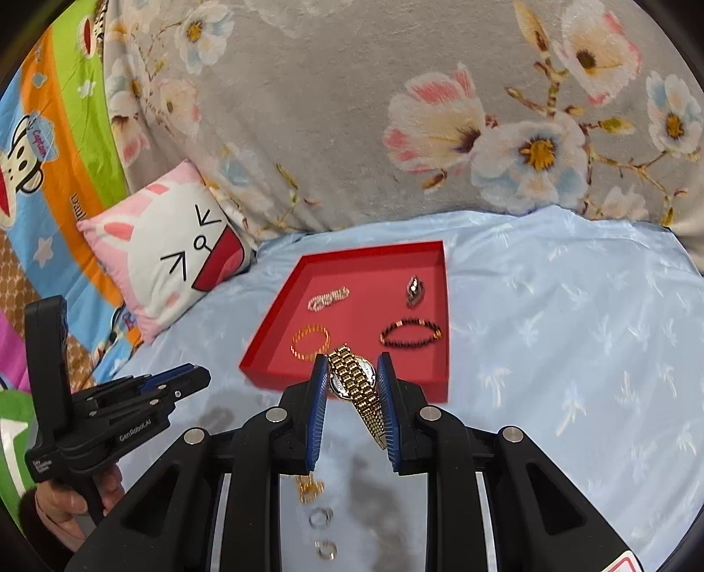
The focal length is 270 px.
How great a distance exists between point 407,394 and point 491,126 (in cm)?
42.3

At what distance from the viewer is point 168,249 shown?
0.497 m

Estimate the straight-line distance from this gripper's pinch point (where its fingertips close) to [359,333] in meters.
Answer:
0.236

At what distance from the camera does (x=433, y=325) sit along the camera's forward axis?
33.1 centimetres

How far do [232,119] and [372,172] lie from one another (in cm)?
31.1

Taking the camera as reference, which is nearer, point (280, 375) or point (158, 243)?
point (280, 375)

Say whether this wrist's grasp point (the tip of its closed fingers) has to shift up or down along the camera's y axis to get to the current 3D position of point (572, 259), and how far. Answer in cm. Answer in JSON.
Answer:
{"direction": "up", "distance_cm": 9.2}

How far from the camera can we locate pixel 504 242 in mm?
375

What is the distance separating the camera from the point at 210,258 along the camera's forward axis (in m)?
0.573

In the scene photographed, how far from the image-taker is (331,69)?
31.8 cm

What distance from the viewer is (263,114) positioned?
407mm

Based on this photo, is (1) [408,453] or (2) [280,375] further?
(2) [280,375]

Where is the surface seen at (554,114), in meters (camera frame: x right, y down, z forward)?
(0.300, -0.272, 0.253)

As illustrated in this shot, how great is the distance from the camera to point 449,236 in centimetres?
43.8

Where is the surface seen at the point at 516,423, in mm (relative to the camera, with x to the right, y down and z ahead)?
(158, 123, 210)

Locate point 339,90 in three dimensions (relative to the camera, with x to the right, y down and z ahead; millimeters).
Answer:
(-22, -331, 348)

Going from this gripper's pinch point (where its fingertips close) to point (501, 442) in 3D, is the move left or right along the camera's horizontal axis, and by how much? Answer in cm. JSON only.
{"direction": "right", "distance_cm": 3.9}

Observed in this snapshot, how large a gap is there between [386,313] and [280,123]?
0.392 meters

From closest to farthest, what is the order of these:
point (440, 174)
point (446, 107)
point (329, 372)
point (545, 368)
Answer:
1. point (329, 372)
2. point (545, 368)
3. point (446, 107)
4. point (440, 174)

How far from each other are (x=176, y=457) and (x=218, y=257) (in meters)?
0.627

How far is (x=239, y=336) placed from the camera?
0.428m

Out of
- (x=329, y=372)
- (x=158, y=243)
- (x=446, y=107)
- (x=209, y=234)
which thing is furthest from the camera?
(x=209, y=234)

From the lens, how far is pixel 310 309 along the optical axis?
42.0 cm

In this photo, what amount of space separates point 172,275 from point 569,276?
0.737 m

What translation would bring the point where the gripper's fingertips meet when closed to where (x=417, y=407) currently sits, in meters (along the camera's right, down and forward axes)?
(0.019, -0.001, -0.049)

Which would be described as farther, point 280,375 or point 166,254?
point 166,254

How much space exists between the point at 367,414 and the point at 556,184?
486 mm
